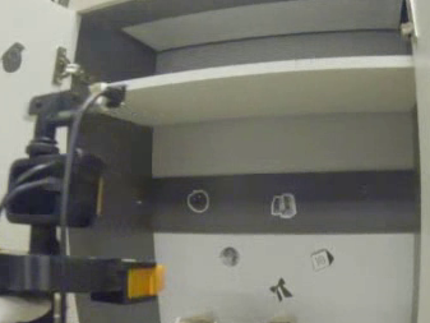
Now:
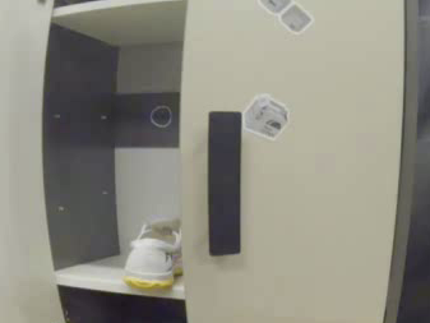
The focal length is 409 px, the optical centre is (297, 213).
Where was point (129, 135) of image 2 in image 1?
[168, 221]
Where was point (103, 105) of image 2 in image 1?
[140, 189]
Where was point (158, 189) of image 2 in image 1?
[198, 277]
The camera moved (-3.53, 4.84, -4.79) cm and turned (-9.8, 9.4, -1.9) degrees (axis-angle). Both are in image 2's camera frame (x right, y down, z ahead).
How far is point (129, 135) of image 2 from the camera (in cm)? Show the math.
Match in image 1: (168, 221)
Lens distortion: too large to triangulate
Depth by eye ≈ 76.4 cm
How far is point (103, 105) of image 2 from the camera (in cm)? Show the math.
Match in image 1: (140, 189)
Lens distortion: too large to triangulate
Depth by eye ≈ 69.4 cm
